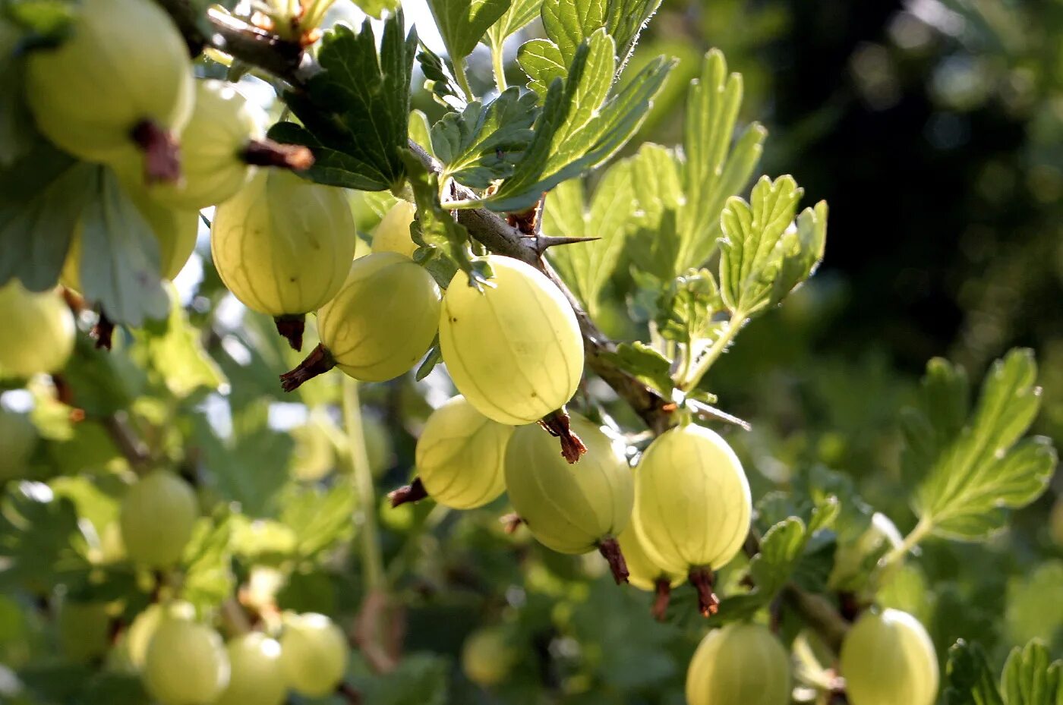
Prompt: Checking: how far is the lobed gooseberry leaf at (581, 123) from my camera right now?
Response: 6.9 inches

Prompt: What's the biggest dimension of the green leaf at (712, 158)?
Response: 1.3 inches

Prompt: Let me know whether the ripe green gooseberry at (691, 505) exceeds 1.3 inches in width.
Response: No

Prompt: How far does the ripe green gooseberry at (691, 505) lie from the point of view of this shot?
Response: 7.4 inches

